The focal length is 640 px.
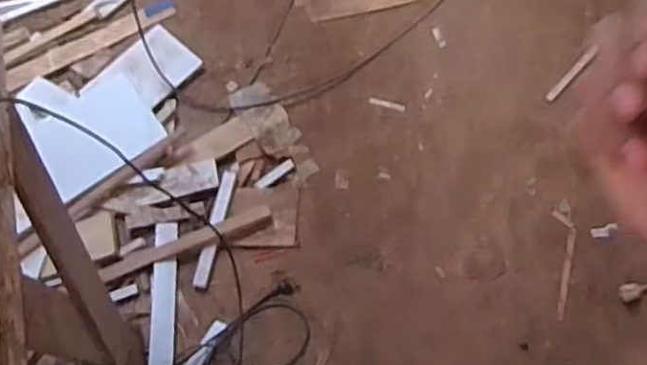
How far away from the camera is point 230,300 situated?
1.57 meters

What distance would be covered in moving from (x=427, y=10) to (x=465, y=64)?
0.21m

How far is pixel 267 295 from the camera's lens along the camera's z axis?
1540 millimetres

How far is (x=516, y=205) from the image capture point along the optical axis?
1597 millimetres

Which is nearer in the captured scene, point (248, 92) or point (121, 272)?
point (121, 272)

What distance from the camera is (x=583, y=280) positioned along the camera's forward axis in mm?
1493

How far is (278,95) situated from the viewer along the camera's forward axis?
5.787ft

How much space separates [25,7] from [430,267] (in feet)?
4.65

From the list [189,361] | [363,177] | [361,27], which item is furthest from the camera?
[361,27]

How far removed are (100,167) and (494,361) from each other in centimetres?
102.7

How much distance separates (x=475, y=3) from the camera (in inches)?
72.73

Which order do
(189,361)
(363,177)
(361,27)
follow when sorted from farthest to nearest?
(361,27) → (363,177) → (189,361)

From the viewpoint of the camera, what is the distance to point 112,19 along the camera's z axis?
196.1cm

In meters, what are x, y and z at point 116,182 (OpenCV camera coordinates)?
(-0.507, -0.002, 1.652)

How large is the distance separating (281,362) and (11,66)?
110.6 centimetres

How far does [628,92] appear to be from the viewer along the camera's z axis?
0.981ft

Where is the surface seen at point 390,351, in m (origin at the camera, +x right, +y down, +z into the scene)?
(0.154, 0.384, 1.480)

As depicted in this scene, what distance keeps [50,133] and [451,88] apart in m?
1.01

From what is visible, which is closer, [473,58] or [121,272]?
[121,272]

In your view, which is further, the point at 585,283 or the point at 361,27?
the point at 361,27

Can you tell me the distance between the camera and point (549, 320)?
147.0 cm

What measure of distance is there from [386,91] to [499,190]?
0.41 metres

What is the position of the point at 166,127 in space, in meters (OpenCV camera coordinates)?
(-0.413, -0.146, 1.750)
